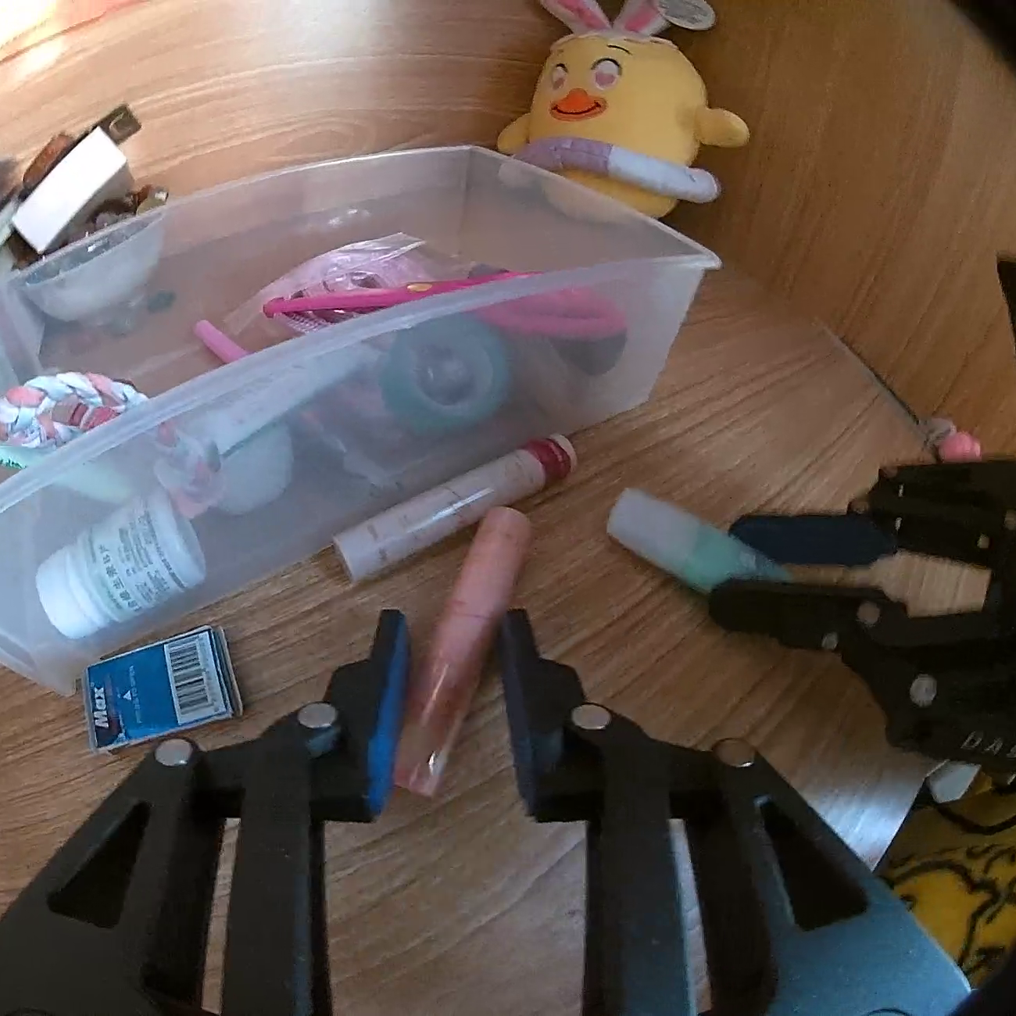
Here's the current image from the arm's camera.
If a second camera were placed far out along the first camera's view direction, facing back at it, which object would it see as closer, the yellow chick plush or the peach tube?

The yellow chick plush.

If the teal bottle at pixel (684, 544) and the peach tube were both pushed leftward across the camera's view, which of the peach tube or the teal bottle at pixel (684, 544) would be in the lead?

The peach tube.

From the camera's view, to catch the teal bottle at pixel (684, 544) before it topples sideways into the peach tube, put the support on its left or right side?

Left.

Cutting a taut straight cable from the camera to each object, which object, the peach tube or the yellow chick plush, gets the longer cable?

The yellow chick plush.

